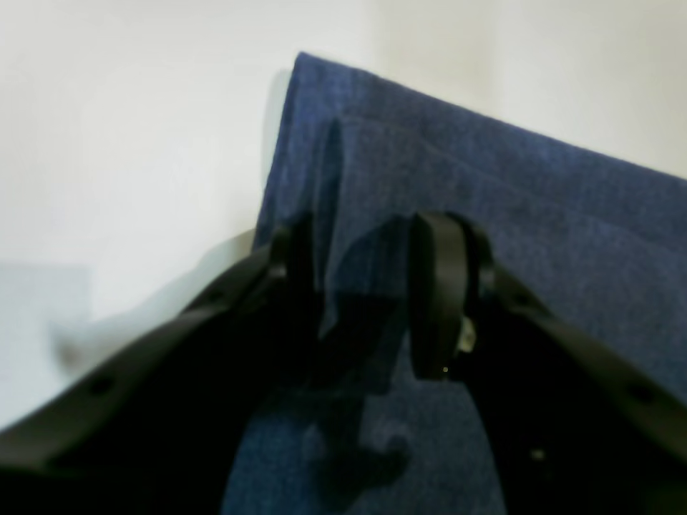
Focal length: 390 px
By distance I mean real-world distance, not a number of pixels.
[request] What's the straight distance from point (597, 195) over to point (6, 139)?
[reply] ~20.3 centimeters.
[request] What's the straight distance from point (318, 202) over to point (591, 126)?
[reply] ~12.3 centimeters.
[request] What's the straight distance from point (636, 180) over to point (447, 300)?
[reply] ~13.2 centimeters.
